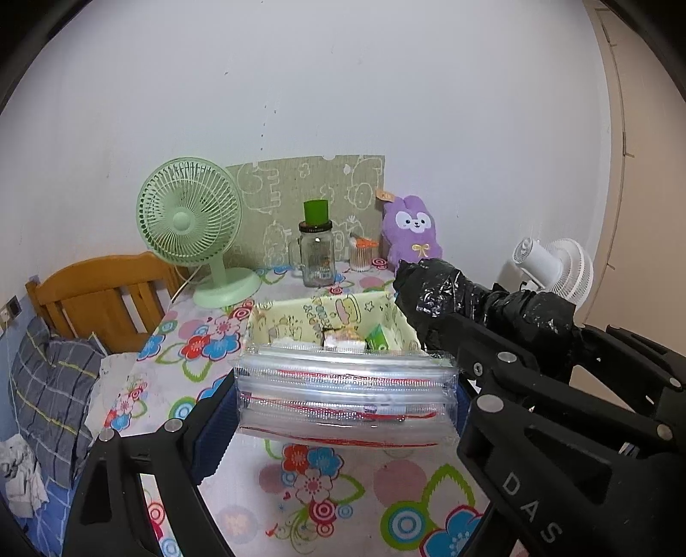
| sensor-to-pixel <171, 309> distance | 21 inches |
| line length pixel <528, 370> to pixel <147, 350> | 22 inches |
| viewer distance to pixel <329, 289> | 23 inches |
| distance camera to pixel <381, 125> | 22 inches |
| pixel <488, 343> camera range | 4 inches |
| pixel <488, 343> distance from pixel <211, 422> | 4 inches |
